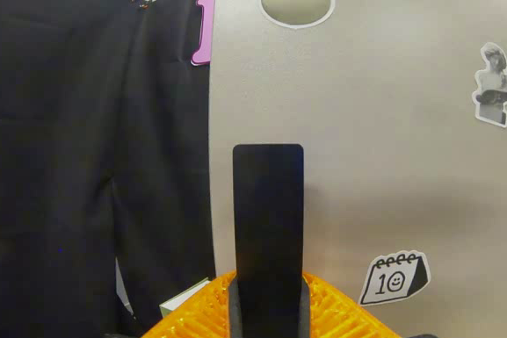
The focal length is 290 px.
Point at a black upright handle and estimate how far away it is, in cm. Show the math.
Location: (269, 243)
Edge pixels: (235, 254), (302, 254)
Size in pixels = 302 - 235 = 67 px
Real size ≈ 3.3 cm
Depth = focal length × real size / size in pixels = 290 × 3.3 / 67 = 14.3 cm
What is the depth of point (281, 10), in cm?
17.8
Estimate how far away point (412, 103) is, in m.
0.171
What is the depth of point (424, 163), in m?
0.171
